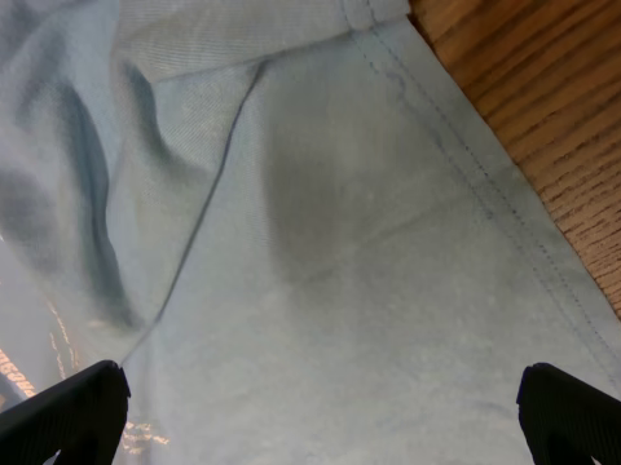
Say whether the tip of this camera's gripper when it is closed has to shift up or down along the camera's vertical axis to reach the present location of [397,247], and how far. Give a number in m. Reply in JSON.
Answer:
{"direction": "up", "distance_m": 0.029}

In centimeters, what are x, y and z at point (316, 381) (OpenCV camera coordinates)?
(0.3, 7.5, 21.0)

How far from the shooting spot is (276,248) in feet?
0.576

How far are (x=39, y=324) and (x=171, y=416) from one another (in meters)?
0.094

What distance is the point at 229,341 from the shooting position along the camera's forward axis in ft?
0.692

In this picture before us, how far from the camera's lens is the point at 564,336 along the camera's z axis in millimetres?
163

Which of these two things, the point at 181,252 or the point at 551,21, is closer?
the point at 551,21

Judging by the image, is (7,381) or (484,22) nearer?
(484,22)

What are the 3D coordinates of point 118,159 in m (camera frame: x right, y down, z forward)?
(-0.079, -0.030, 0.174)

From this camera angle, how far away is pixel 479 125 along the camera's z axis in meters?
0.133

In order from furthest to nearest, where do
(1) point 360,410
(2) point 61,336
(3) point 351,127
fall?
(2) point 61,336 > (1) point 360,410 > (3) point 351,127

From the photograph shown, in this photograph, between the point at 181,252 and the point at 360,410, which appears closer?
the point at 181,252

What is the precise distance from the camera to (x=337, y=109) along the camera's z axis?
0.141 m

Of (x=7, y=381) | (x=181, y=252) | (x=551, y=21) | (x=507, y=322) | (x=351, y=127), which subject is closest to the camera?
(x=551, y=21)

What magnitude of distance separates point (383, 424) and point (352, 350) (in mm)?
52

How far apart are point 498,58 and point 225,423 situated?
9.08 inches

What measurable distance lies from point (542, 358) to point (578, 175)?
0.082 m

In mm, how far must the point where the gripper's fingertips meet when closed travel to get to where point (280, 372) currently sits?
126

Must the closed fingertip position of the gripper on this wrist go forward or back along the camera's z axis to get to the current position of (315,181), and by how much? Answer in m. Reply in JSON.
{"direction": "forward", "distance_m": 0.061}

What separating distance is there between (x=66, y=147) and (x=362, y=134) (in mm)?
125

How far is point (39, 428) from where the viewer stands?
68 millimetres

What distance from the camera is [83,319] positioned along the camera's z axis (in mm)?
232

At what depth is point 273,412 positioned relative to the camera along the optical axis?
0.231 metres

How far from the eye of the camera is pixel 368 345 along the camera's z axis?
190 mm

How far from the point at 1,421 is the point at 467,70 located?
138 mm

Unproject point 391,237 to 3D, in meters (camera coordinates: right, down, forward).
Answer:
(0.031, 0.002, 0.160)

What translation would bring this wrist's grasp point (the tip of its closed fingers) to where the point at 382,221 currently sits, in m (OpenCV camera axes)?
(0.025, -0.039, 0.063)
